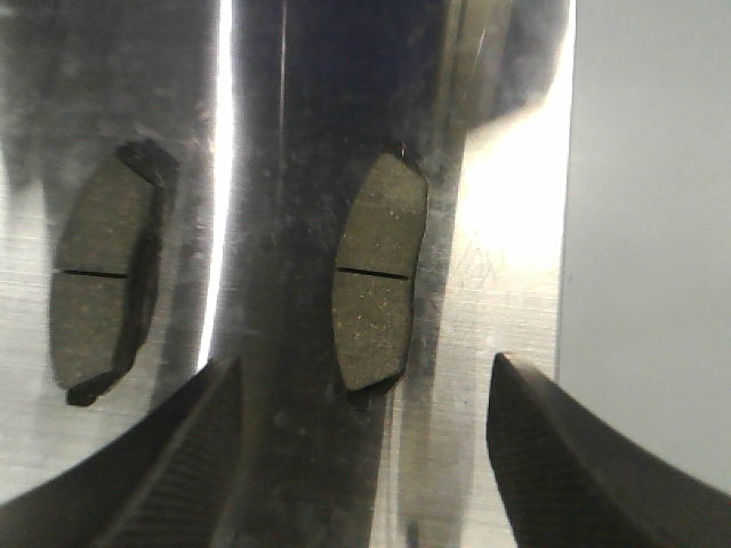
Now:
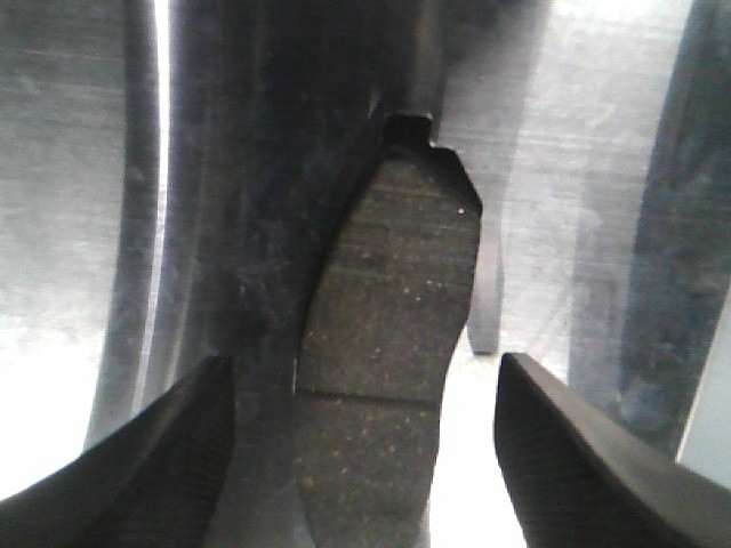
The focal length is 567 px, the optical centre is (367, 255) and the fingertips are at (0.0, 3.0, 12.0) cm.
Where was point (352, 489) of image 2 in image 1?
[363, 330]
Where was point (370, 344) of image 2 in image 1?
[373, 241]
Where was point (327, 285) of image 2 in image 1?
[353, 210]
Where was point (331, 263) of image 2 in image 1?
[356, 199]
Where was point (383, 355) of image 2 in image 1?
[380, 247]
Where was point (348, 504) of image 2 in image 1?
[361, 340]
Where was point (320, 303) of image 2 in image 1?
[349, 219]
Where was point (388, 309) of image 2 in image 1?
[383, 222]
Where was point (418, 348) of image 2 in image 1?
[398, 244]
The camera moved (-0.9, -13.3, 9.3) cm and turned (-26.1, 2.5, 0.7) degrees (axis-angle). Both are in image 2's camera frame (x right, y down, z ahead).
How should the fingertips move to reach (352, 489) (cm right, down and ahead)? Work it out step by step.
Same point in image 1: (363, 330)
Lens distortion: small
Corrected for the turn = (363, 330) rotated by (26.1, -2.5, -0.7) degrees = (336, 65)
Disparity in y = 65 − 489 = -424 px
Pixels from centre = 65 − 255 = -190 px
Depth = (focal length × move down − pixels from centre × move ahead) / disparity = (567 × (-13.3) − (-190) × 9.3) / (-424) = (-7541.1 − (-1767)) / (-424) = -5774.1 / (-424) = 13.6 cm
Right of the camera = (x − centre x) × depth / focal length = (352 − 367) × 13.6 / 567 = -0.4 cm
Down from the camera = (y − centre y) × depth / focal length = (489 − 255) × 13.6 / 567 = 5.6 cm
Offset = (right, down, depth) − fingertips = (-0.4, 5.6, 13.6) − (0.0, 3.0, 12.0) = (-0.4, 2.6, 1.6) cm
Between the fingers? no
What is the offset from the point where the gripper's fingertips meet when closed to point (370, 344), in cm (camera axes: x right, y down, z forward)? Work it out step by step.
Same point in image 1: (373, 241)
Lens distortion: small
Corrected for the turn = (373, 241) rotated by (26.1, -2.5, -0.7) degrees = (345, -40)
Disparity in y = -40 − 344 = -384 px
Pixels from centre = -40 − 255 = -295 px
Depth = (focal length × move down − pixels from centre × move ahead) / disparity = (567 × (-13.3) − (-295) × 9.3) / (-384) = (-7541.1 − (-2743.5)) / (-384) = -4797.6 / (-384) = 12.5 cm
Right of the camera = (x − centre x) × depth / focal length = (370 − 367) × 12.5 / 567 = 0.1 cm
Down from the camera = (y − centre y) × depth / focal length = (344 − 255) × 12.5 / 567 = 2.0 cm
Offset = (right, down, depth) − fingertips = (0.1, 2.0, 12.5) − (0.0, 3.0, 12.0) = (0.1, -1.0, 0.5) cm
Between the fingers? maybe
